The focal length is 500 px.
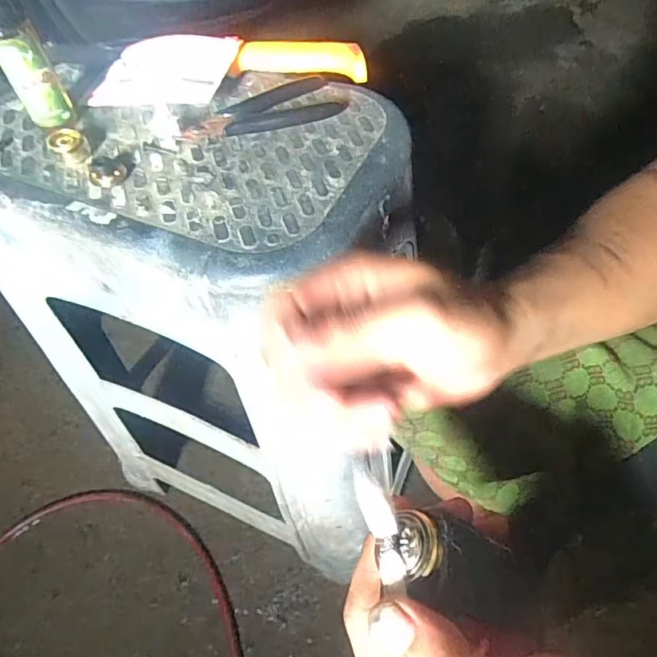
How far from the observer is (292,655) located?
2.324ft

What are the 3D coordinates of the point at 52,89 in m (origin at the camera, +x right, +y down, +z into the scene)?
(-0.196, -0.173, 0.370)

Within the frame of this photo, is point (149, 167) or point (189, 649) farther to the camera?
point (189, 649)

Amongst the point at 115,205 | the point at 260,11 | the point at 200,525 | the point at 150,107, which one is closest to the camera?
the point at 115,205

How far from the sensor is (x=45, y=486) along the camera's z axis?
33.69 inches

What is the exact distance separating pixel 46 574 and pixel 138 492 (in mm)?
147

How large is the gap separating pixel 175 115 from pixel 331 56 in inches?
5.36

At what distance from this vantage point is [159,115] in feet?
1.26

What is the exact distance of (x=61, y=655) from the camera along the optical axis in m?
0.73

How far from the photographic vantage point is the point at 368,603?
189mm

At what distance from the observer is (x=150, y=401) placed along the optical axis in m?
0.56

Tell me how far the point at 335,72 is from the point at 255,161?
0.386ft

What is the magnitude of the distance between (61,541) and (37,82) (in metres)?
0.67

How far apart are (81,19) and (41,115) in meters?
0.53

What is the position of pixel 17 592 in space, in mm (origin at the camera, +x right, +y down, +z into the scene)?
(-422, 358, 765)

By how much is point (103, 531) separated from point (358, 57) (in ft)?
2.46

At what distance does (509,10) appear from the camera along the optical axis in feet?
5.05

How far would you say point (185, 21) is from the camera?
0.86 metres

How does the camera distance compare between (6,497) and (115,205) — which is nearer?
(115,205)

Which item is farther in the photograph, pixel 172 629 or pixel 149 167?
pixel 172 629

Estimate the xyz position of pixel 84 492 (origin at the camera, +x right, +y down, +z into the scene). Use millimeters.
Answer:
(-370, 248, 836)

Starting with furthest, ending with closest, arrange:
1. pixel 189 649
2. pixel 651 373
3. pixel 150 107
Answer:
pixel 189 649 > pixel 150 107 > pixel 651 373

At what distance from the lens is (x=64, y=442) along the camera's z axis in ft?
2.90
